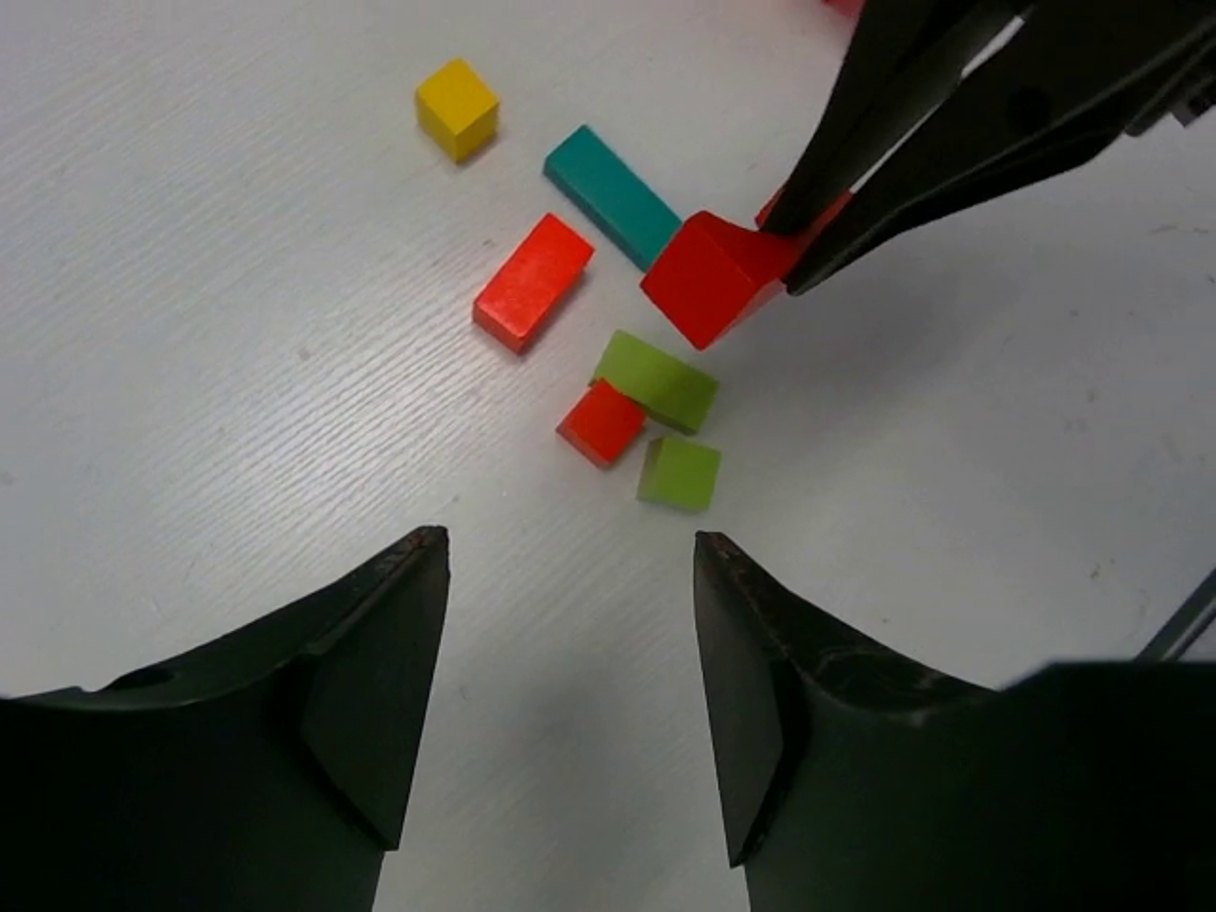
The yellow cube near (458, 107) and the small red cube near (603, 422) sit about 14.0 cm from each other.
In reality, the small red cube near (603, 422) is 2.6 cm wide.
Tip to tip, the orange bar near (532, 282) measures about 5.4 cm.
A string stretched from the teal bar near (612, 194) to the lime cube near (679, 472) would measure 12.3 cm.
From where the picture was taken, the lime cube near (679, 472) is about 29.9 cm away.
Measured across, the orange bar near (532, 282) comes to 2.8 cm.
